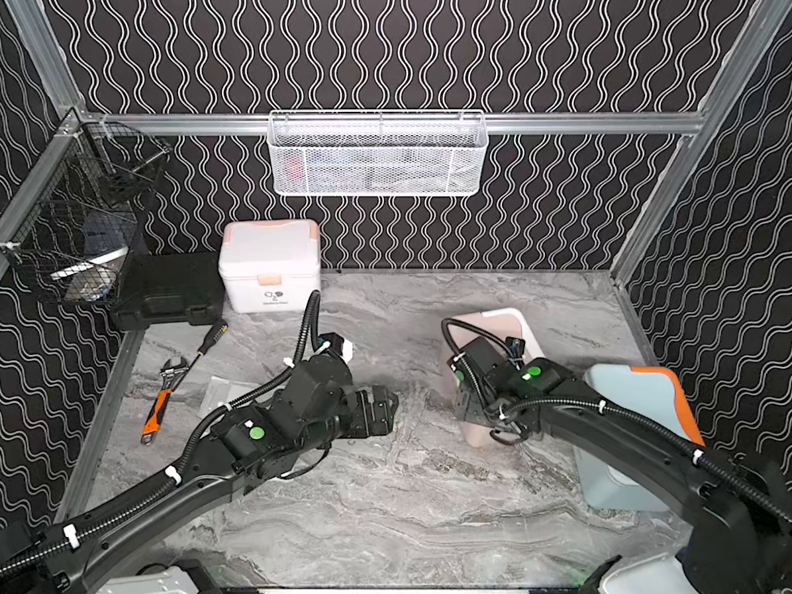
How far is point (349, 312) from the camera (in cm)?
116.0
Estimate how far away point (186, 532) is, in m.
0.843
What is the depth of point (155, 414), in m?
0.969
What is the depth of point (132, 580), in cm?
56.9
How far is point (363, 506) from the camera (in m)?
0.874
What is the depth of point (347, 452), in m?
0.937
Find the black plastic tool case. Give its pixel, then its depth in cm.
(151, 293), 110.6 cm
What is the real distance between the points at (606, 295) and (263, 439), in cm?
98.1
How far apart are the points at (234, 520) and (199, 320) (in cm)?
45.1
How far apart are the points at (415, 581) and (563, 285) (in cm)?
77.6
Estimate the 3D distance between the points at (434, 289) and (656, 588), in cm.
75.9
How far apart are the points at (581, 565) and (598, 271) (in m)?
0.731
